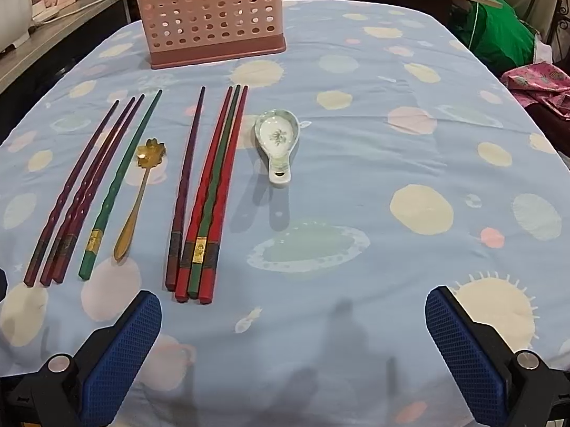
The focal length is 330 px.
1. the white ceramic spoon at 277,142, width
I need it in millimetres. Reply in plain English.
A grasp on the white ceramic spoon at 277,142 requires a jaw opening of about 30mm.
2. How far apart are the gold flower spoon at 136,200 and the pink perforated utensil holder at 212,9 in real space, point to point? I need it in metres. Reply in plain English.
A straight line from the gold flower spoon at 136,200 to the pink perforated utensil holder at 212,9 would be 0.255m long.
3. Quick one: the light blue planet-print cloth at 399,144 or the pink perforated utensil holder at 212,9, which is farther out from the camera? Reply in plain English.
Of the pink perforated utensil holder at 212,9 and the light blue planet-print cloth at 399,144, the one sitting further away is the pink perforated utensil holder.
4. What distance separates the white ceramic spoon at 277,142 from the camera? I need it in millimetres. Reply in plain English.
Along the camera's viewing axis, the white ceramic spoon at 277,142 is 264mm out.
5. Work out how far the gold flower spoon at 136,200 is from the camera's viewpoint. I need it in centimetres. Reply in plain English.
Seen from the camera, the gold flower spoon at 136,200 lies at a depth of 23.1cm.
